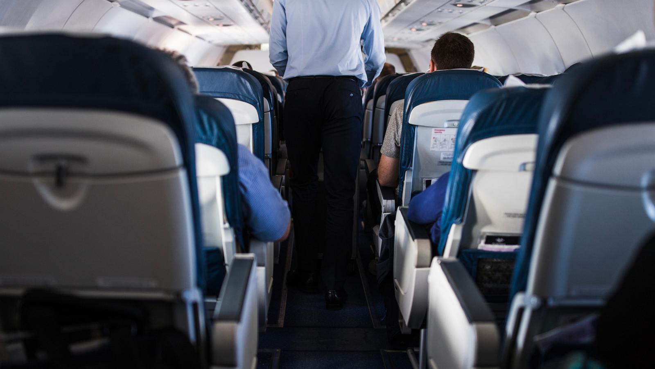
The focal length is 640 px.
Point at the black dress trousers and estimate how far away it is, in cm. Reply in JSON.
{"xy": [341, 153], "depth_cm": 302.5}
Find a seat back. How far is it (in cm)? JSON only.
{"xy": [491, 173], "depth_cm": 213.5}
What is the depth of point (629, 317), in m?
1.55
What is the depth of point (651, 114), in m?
1.57
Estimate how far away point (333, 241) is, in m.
3.14
